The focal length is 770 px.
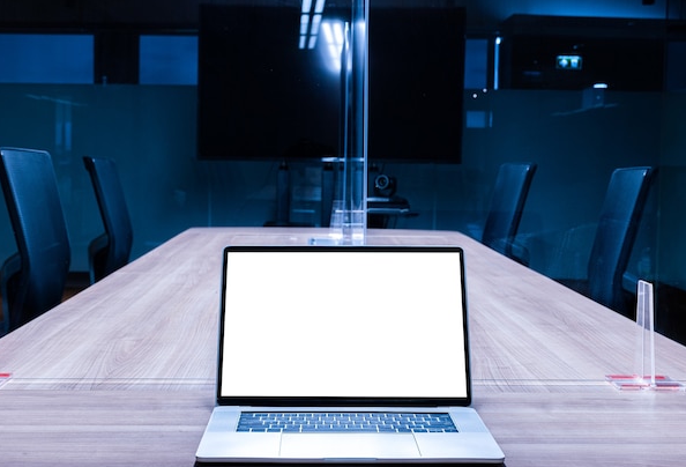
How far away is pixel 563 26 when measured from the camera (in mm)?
2559

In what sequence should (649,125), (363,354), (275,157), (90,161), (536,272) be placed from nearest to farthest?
(363,354)
(536,272)
(649,125)
(90,161)
(275,157)

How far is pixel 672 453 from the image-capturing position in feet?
2.17

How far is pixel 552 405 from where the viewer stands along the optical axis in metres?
0.80

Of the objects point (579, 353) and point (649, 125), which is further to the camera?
point (649, 125)

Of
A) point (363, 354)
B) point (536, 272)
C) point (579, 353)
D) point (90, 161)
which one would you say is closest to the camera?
point (363, 354)

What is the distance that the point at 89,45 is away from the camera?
426 cm

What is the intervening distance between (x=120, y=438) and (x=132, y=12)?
4.02 meters

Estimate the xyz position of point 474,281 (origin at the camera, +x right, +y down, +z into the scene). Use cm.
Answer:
(28, 10, 164)

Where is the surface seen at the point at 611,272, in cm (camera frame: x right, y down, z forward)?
(69, 10, 197)

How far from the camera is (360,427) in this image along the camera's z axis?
0.70 meters

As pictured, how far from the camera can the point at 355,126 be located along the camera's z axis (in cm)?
266

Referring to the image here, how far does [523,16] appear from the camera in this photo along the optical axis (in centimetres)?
254

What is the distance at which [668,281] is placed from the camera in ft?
6.83

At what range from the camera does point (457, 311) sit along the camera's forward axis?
2.65ft

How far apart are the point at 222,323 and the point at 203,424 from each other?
0.37 feet

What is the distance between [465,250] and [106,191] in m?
1.40

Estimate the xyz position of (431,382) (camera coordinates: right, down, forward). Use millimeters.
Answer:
(89, 149, 771)

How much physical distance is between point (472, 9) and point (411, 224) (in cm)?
101

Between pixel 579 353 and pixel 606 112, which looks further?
pixel 606 112

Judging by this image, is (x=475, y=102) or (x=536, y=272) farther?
(x=475, y=102)

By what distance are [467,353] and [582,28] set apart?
82.5 inches

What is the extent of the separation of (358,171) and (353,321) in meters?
1.81
